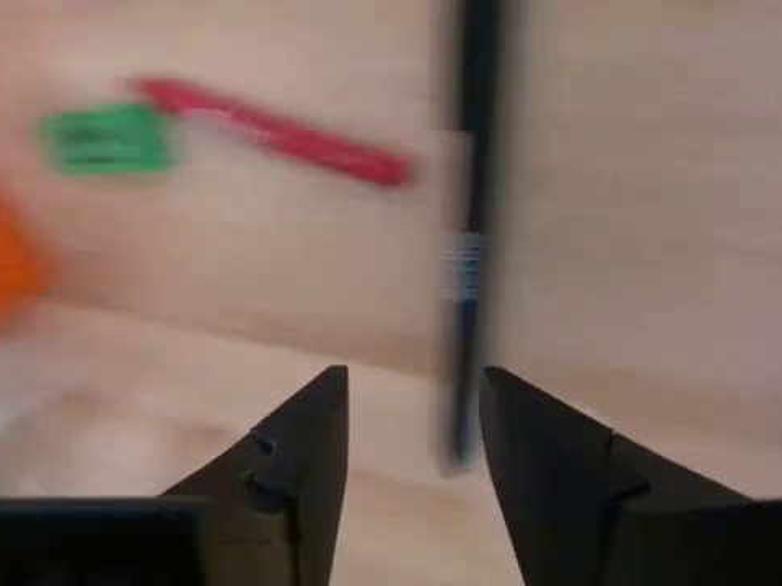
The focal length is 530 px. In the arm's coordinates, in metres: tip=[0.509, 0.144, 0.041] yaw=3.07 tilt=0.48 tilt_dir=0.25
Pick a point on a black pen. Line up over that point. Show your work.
Black pen: pixel (468, 228)
Where the gripper would land: (478, 299)
Offset right in the image ≈ -0.004 m
Offset up in the image ≈ 0.019 m
Image right, in the arm's axes = (cos(yaw), sin(yaw)) = (cos(3.07), sin(3.07)) = (-0.997, 0.072)
Image up, in the arm's axes = (-sin(yaw), cos(yaw)) = (-0.072, -0.997)
Move = offset right × image right + offset up × image up = -0.004 × (-0.997, 0.072) + 0.019 × (-0.072, -0.997) = (0.003, -0.019) m
New position = tip + move = (0.509, 0.144) + (0.003, -0.019) = (0.512, 0.125) m
Distance to move = √(0.003² + (-0.019)²) = 0.019 m
Lined up before moving (within 0.02 m)? 0.019 < 0.02, so yes
